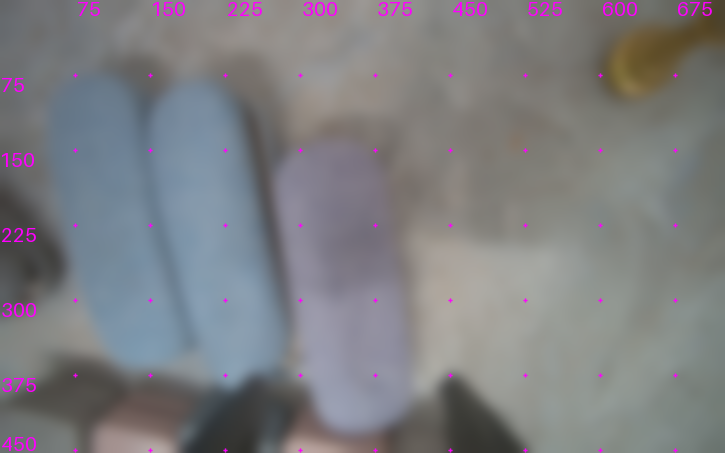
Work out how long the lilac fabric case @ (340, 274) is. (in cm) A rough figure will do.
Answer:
16 cm.
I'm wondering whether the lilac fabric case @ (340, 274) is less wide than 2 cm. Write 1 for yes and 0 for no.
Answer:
0
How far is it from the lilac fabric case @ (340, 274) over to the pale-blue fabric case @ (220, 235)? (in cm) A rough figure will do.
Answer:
7 cm.
